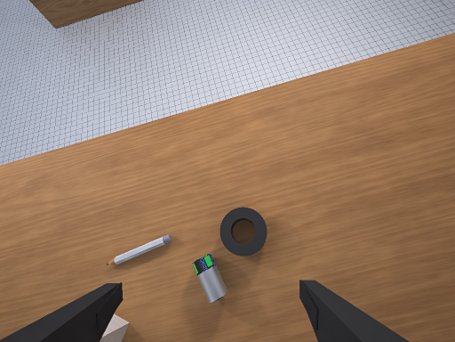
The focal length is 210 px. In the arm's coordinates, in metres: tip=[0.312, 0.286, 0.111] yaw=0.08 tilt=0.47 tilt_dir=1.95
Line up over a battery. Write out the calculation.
Battery: pixel (210, 278)
Where the gripper would land: (239, 268)
Offset right in the image ≈ -0.034 m
Offset up in the image ≈ -0.008 m
Image right, in the arm's axes = (cos(yaw), sin(yaw)) = (cos(0.08), sin(0.08)) = (0.997, 0.080)
Image up, in the arm's axes = (-sin(yaw), cos(yaw)) = (-0.080, 0.997)
Move = offset right * image right + offset up * image up = -0.034 * (0.997, 0.080) + (-0.008) * (-0.080, 0.997) = (-0.033, -0.011) m
Target = tip + move = (0.312, 0.286) + (-0.033, -0.011) = (0.279, 0.275) m
Distance to move = sqrt((-0.033)^2 + (-0.011)^2) = 0.035 m
Lined up already (within 0.02 m)? 0.035 >= 0.02, so no
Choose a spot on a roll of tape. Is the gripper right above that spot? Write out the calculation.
Roll of tape: pixel (228, 228)
Where the gripper would land: (239, 268)
Offset right in the image ≈ -0.011 m
Offset up in the image ≈ 0.049 m
Image right, in the arm's axes = (cos(yaw), sin(yaw)) = (cos(0.08), sin(0.08)) = (0.997, 0.080)
Image up, in the arm's axes = (-sin(yaw), cos(yaw)) = (-0.080, 0.997)
Move = offset right * image right + offset up * image up = -0.011 * (0.997, 0.080) + 0.049 * (-0.080, 0.997) = (-0.015, 0.048) m
Target = tip + move = (0.312, 0.286) + (-0.015, 0.048) = (0.297, 0.334) m
Distance to move = sqrt((-0.015)^2 + 0.048^2) = 0.050 m
Lined up (within 0.02 m)? 0.050 >= 0.02, so no
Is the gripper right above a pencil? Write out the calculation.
Pencil: pixel (141, 249)
Where the gripper would land: (239, 268)
Offset right in the image ≈ -0.134 m
Offset up in the image ≈ 0.025 m
Image right, in the arm's axes = (cos(yaw), sin(yaw)) = (cos(0.08), sin(0.08)) = (0.997, 0.080)
Image up, in the arm's axes = (-sin(yaw), cos(yaw)) = (-0.080, 0.997)
Move = offset right * image right + offset up * image up = -0.134 * (0.997, 0.080) + 0.025 * (-0.080, 0.997) = (-0.136, 0.014) m
Target = tip + move = (0.312, 0.286) + (-0.136, 0.014) = (0.176, 0.300) m
Distance to move = sqrt((-0.136)^2 + 0.014^2) = 0.137 m
Lined up (within 0.02 m)? 0.137 >= 0.02, so no
